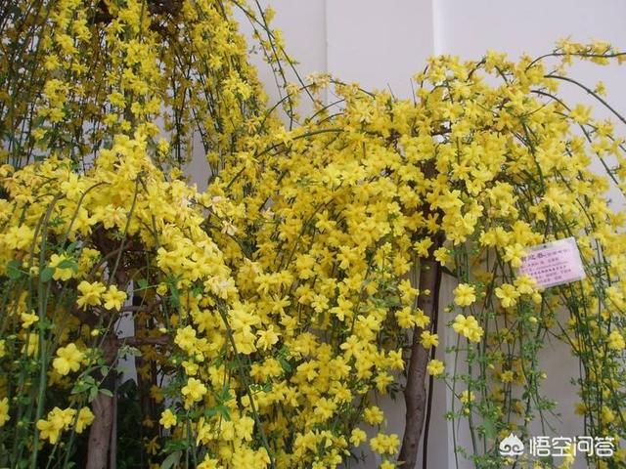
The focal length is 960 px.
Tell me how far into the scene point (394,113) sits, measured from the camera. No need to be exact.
about 1.5m

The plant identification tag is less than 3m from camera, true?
yes

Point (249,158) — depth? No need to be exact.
about 1.6m

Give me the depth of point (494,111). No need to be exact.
about 1.5m

